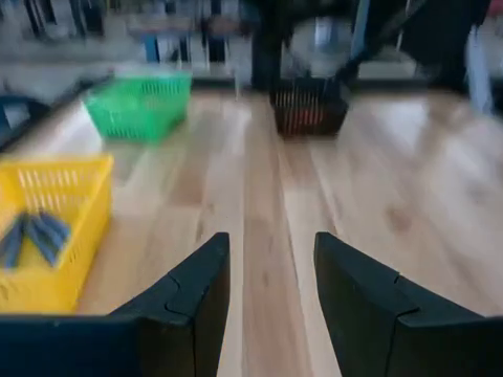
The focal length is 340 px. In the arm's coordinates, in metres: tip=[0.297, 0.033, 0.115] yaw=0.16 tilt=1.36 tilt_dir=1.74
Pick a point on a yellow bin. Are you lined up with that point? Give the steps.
Yellow bin: pixel (62, 187)
Going straight down, the gripper lands: below the image
Offset right in the image ≈ -0.195 m
Offset up in the image ≈ 0.200 m
Image right, in the arm's axes = (cos(yaw), sin(yaw)) = (cos(0.16), sin(0.16)) = (0.987, 0.159)
Image up, in the arm's axes = (-sin(yaw), cos(yaw)) = (-0.159, 0.987)
Move = offset right * image right + offset up * image up = -0.195 * (0.987, 0.159) + 0.200 * (-0.159, 0.987) = (-0.224, 0.166) m
Goal = tip + move = (0.297, 0.033) + (-0.224, 0.166) = (0.073, 0.199) m
Length of the move = sqrt((-0.224)^2 + 0.166^2) = 0.279 m
Lined up (within 0.02 m)? 0.279 >= 0.02, so no
